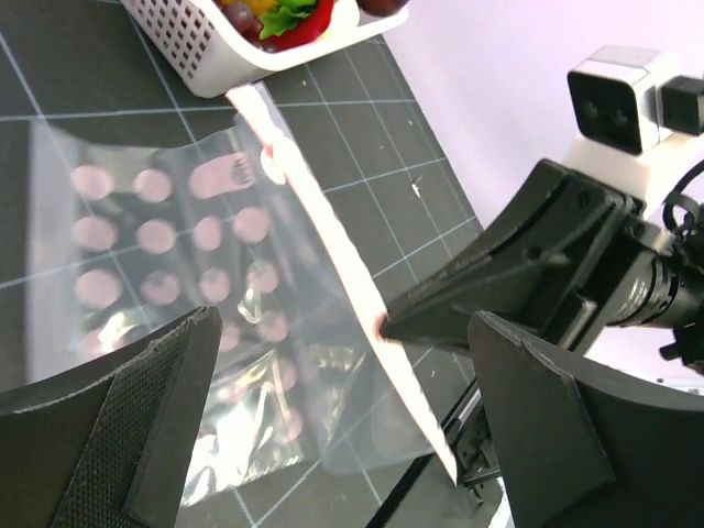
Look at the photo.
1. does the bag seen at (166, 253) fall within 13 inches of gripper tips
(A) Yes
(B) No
A
